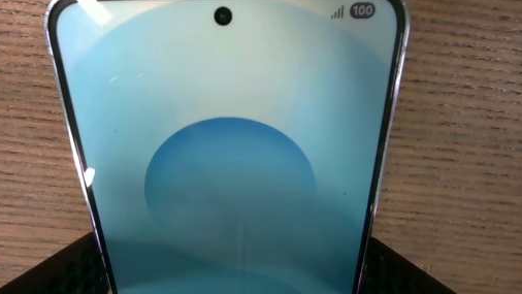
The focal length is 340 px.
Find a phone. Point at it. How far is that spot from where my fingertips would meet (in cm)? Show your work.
Where the fingertips would meet: pixel (232, 252), depth: about 9.5 cm
Phone: pixel (227, 80), depth: about 6.9 cm
Ahead = object depth - fingertip depth = 6.9 - 9.5 = -2.6 cm
Right of the fingertips: about -0.1 cm
Down from the fingertips: about -4.5 cm
Straight-line distance = sqrt(ahead^2 + right^2 + down^2) = sqrt((-2.6)^2 + (-0.1)^2 + (-4.5)^2) = 5.2 cm
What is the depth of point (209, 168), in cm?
7.8
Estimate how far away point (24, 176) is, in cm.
9.0
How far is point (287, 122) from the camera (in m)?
0.073
